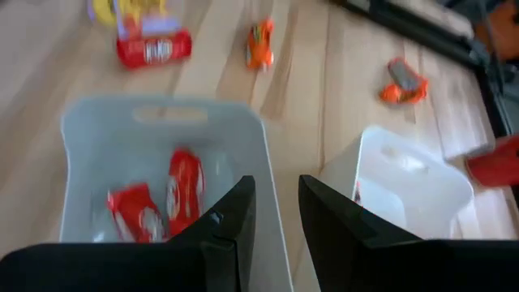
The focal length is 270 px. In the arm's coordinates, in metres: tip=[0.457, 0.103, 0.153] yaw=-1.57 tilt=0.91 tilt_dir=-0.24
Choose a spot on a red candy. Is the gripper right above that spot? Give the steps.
Red candy: at (132, 207)
Going straight down, the gripper lands at: (219, 246)
Gap right in the image ≈ -0.076 m
Gap up in the image ≈ 0.022 m
Image right, in the arm's axes = (cos(yaw), sin(yaw)) = (cos(-1.57), sin(-1.57)) = (0.001, -1.000)
Image up, in the arm's axes = (-sin(yaw), cos(yaw)) = (1.000, 0.001)
Move = gap right × image right + gap up × image up = -0.076 × (0.001, -1.000) + 0.022 × (1.000, 0.001) = (0.022, 0.076) m
Goal = tip + move = (0.457, 0.103) + (0.022, 0.076) = (0.479, 0.179) m
Distance to move = √(0.022² + 0.076²) = 0.079 m
Lined up (within 0.02 m)? 0.079 ≥ 0.02, so no
